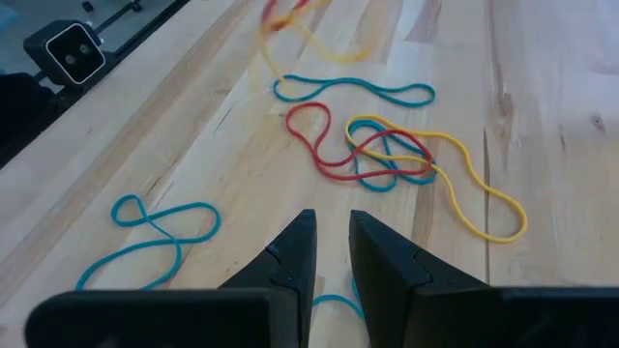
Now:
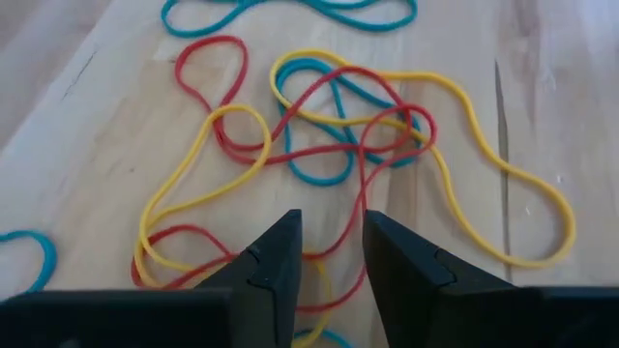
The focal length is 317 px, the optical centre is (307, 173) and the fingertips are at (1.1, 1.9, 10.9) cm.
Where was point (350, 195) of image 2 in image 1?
[394, 198]
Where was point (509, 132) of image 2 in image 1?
[490, 171]
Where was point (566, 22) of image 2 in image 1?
[529, 109]
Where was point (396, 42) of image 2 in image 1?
[421, 113]
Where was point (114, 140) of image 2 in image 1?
[249, 157]
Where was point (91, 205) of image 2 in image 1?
[238, 192]
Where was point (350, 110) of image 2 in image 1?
[393, 151]
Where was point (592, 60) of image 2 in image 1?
[544, 132]
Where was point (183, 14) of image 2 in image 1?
[287, 88]
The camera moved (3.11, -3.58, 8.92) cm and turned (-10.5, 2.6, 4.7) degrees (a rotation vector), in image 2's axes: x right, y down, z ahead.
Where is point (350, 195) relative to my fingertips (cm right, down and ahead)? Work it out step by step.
Same point in image 1: (394, 198)
Lens distortion: small
With the camera's turn undone = (394, 198) rotated by (10.5, -2.6, -4.7) degrees = (378, 133)
Shift in y = 133 − 195 = -62 px
Pixels from centre = 133 − 173 = -40 px
Depth = (focal length × move down − pixels from centre × move ahead) / shift = (317 × (-3.58) − (-40) × 8.92) / (-62) = (-1134.86 − (-356.8)) / (-62) = -778.06 / (-62) = 12.5 cm
Right of the camera = (x − centre x) × depth / focal length = (350 − 307) × 12.5 / 317 = 1.7 cm
Down from the camera = (y − centre y) × depth / focal length = (195 − 173) × 12.5 / 317 = 0.9 cm
Offset = (right, down, depth) − fingertips = (1.7, 0.9, 12.5) − (1.1, 1.9, 10.9) = (0.6, -1.0, 1.6) cm
Between the fingers? no
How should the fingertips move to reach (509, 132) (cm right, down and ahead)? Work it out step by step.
Same point in image 1: (490, 171)
Lens distortion: small
With the camera's turn undone = (490, 171) rotated by (10.5, -2.6, -4.7) degrees = (472, 98)
Shift in x = 472 − 509 = -37 px
Pixels from centre = 472 − 307 = 165 px
Depth = (focal length × move right − pixels from centre × move ahead) / shift = (317 × 3.11 − 165 × 8.92) / (-37) = (985.87 − 1471.8) / (-37) = -485.93 / (-37) = 13.1 cm
Right of the camera = (x − centre x) × depth / focal length = (509 − 307) × 13.1 / 317 = 8.3 cm
Down from the camera = (y − centre y) × depth / focal length = (132 − 173) × 13.1 / 317 = -1.7 cm
Offset = (right, down, depth) − fingertips = (8.3, -1.7, 13.1) − (1.1, 1.9, 10.9) = (7.2, -3.6, 2.2) cm
Between the fingers? no
